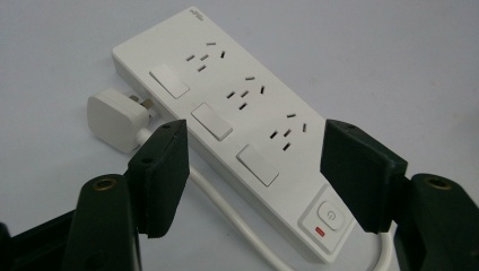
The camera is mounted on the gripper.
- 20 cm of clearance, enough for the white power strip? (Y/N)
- Y
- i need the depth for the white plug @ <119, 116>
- approx. 15.1 cm
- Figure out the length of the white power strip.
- approx. 20.8 cm
